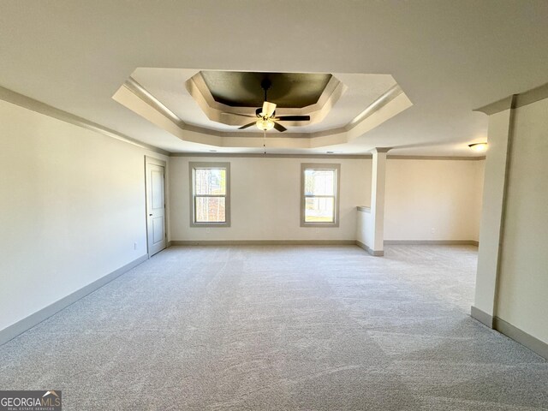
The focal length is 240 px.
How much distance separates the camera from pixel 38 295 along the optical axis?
2582 mm

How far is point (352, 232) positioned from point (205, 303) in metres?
4.56

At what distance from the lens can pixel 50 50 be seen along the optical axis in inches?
63.8

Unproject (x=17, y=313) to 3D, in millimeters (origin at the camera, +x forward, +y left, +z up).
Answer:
(2359, 2538, -1072)

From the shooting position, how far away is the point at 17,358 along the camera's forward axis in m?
2.03

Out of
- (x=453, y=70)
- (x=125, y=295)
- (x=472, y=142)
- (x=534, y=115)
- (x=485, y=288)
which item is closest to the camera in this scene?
(x=453, y=70)

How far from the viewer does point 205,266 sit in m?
4.54

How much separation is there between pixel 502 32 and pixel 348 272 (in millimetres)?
3629

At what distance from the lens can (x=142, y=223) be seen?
482cm

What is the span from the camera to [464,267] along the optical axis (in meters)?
4.60

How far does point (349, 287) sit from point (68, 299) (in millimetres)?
3772

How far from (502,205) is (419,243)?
4.42 meters

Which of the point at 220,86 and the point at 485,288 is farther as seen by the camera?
the point at 220,86

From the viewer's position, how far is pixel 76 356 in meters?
2.07

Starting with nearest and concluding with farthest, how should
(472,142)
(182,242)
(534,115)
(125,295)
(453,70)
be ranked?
(453,70)
(534,115)
(125,295)
(472,142)
(182,242)

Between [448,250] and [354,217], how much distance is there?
2.33 metres

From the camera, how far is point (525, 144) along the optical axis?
2316mm

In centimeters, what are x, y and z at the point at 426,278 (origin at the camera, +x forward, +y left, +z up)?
(403, -258, -124)

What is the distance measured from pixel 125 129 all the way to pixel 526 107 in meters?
4.90

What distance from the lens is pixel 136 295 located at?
3.30 metres

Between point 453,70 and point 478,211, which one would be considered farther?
point 478,211

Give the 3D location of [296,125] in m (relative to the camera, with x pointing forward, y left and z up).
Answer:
(4.60, -0.44, 1.55)

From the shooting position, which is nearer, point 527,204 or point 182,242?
point 527,204
